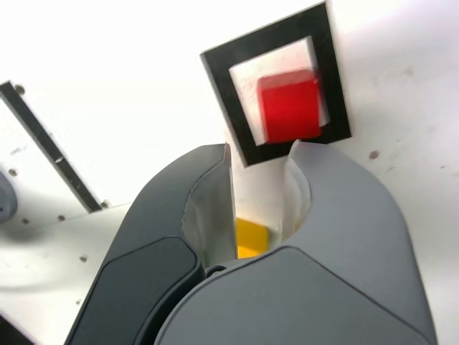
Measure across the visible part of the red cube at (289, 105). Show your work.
Actual size: about 3.9 cm
Opposite edges: (260, 110), (318, 102)
Size in the image = sqrt((318 - 260)^2 + (110 - 102)^2) = 59 px
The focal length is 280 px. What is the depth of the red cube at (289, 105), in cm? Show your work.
Depth = focal length * actual size / size in the image = 280 * 3.9 / 59 = 18.5 cm
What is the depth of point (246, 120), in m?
0.242
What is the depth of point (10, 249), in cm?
36.8
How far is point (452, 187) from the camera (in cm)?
24.9
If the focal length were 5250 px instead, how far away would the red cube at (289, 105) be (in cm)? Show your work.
Depth = focal length * actual size / size in the image = 5250 * 3.9 / 59 = 347.0 cm
